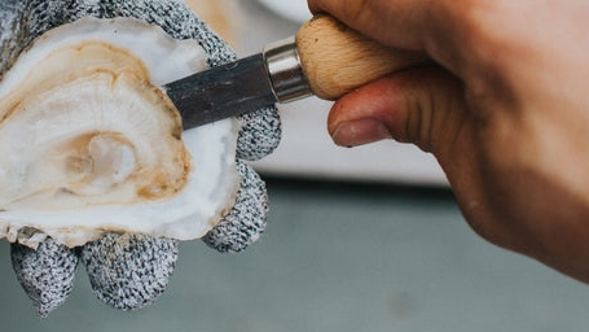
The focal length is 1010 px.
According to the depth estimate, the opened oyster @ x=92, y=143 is 369 mm from the camera.
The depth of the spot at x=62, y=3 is 378 mm.
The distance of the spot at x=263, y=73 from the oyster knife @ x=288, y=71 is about 9 mm.
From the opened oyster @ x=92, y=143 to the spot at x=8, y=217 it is 40 mm.
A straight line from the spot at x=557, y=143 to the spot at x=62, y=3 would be 188 mm long.
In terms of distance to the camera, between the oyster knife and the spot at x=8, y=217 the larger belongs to the spot at x=8, y=217.
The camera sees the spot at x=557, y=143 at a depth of 255 mm.
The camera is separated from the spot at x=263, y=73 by 318 mm.
